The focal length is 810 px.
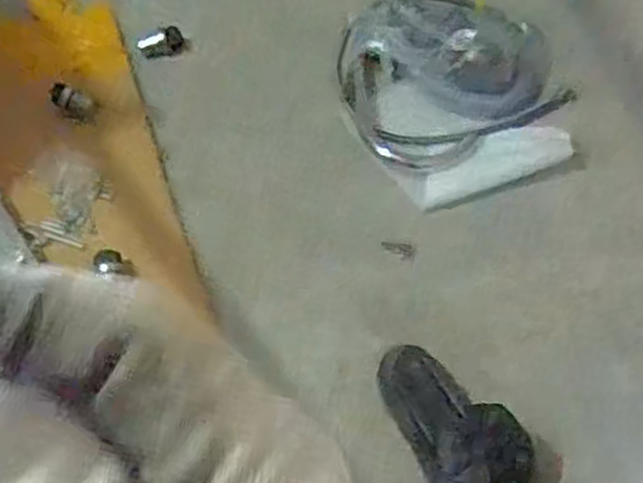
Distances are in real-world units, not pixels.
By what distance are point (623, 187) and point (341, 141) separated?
39.8cm

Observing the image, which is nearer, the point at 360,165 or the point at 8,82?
the point at 360,165

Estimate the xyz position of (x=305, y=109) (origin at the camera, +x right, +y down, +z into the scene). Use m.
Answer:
(-0.024, -0.198, 1.222)

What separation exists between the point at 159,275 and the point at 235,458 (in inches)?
37.27

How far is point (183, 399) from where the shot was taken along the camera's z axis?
5.18 inches

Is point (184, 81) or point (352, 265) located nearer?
point (352, 265)

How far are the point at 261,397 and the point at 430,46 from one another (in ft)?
3.645

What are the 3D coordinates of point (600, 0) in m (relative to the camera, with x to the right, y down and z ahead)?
(0.414, -0.357, 1.194)

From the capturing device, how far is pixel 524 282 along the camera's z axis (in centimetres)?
102.7

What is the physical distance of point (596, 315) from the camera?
3.242 feet

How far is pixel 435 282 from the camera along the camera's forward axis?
1.043 meters

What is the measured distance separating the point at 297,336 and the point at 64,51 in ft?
2.127

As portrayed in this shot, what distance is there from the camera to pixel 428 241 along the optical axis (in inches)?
42.15

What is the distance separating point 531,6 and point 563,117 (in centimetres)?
22.2

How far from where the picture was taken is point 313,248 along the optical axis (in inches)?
42.67

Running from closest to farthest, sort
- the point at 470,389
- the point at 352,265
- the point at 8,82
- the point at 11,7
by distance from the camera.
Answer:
the point at 470,389 < the point at 352,265 < the point at 8,82 < the point at 11,7

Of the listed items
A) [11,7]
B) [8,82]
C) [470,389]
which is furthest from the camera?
[11,7]

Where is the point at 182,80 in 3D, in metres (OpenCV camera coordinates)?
(-0.216, -0.250, 1.276)

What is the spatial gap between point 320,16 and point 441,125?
0.306 metres

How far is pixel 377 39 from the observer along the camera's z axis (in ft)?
4.019

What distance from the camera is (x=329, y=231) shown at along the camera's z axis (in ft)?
3.610

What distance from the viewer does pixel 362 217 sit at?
1.105 metres

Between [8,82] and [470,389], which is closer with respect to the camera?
[470,389]
